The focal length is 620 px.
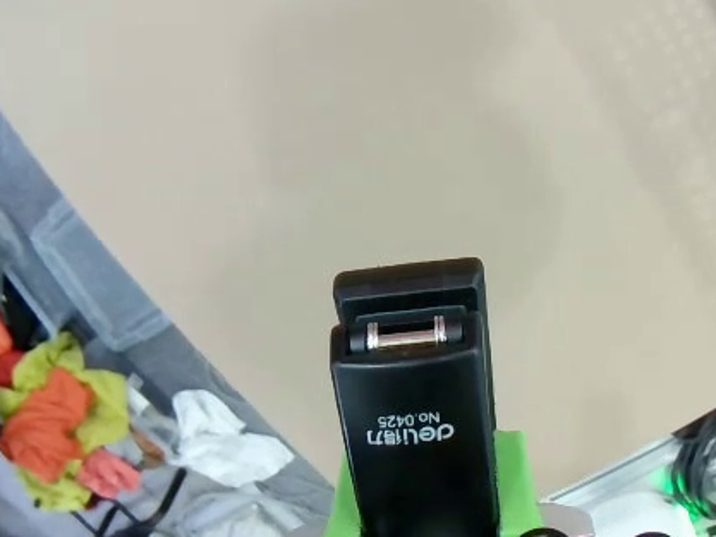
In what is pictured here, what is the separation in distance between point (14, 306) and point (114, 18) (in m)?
1.278

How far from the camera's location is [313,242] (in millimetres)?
411

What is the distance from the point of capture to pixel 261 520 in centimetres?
171.6

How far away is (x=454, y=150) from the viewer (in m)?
0.376

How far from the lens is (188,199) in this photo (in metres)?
0.408

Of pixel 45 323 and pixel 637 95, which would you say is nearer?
pixel 637 95

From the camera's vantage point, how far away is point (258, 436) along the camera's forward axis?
1641 millimetres

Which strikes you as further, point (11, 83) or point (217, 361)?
point (217, 361)

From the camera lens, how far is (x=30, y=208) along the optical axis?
4.870 feet

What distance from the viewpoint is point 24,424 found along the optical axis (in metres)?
1.351

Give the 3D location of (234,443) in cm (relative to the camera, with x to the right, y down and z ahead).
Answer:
(-34.2, 47.4, 163.9)

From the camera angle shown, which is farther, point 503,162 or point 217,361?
point 217,361

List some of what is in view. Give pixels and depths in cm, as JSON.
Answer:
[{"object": "black stapler", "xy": [411, 433], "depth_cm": 11.0}]

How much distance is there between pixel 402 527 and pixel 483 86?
0.298 meters

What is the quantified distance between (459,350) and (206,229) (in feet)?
1.094

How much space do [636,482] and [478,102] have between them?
1.627 ft

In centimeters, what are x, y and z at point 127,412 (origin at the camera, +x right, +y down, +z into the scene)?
(-58.9, 35.9, 148.8)

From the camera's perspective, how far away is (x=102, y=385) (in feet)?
4.818
